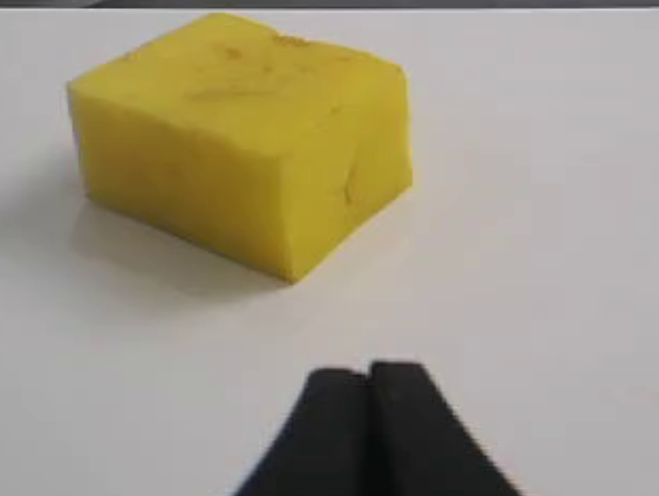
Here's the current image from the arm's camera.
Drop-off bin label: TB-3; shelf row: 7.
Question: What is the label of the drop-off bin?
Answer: The drop-off bin label is TB-3.

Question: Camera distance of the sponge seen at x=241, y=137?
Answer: 16.5 inches

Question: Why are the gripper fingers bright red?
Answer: The gripper fingers are not red; they are black.

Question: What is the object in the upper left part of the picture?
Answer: A yellow sponge-like block

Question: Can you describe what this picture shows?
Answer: A yellow, sponge-like block with a few brownish marks sits on a plain white surface, with the dark tips of a gripper at the bottom of the view.

